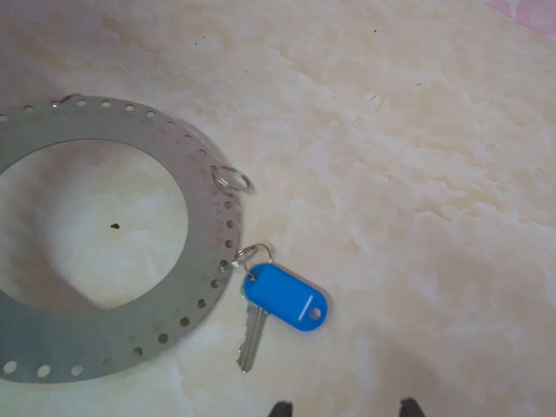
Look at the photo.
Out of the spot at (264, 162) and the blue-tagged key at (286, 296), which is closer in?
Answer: The blue-tagged key at (286, 296)
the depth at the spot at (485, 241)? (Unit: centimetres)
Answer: 21.4cm
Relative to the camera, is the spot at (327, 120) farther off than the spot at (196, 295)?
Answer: Yes
